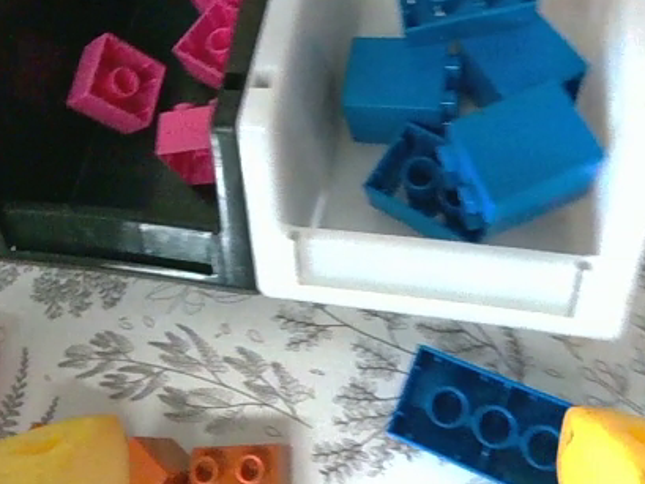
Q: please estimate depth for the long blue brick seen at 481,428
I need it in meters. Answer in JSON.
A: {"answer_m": 0.202}
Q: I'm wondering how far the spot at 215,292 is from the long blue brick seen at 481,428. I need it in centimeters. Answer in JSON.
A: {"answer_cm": 11.8}
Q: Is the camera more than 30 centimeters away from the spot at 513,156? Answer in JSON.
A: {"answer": false}
